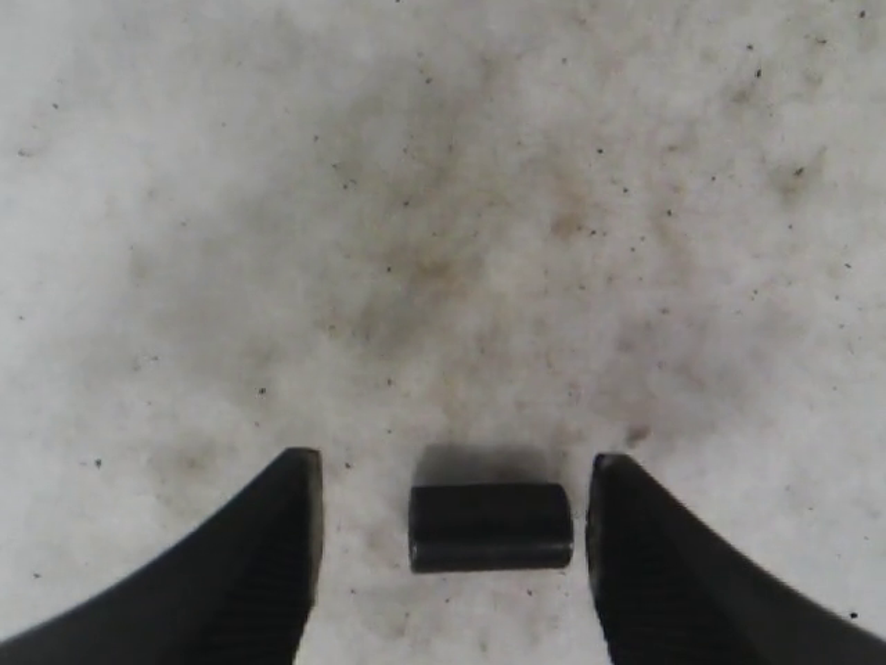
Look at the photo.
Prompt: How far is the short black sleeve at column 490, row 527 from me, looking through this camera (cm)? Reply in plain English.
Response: From the viewpoint of this photo, the short black sleeve at column 490, row 527 is 14.3 centimeters away.

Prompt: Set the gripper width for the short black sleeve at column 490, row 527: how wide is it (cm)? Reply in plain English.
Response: The short black sleeve at column 490, row 527 is roughly 1.8 centimeters across.

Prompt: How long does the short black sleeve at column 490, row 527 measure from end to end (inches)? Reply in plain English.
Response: The maximum extent of the short black sleeve at column 490, row 527 is roughly 1.4 inches.

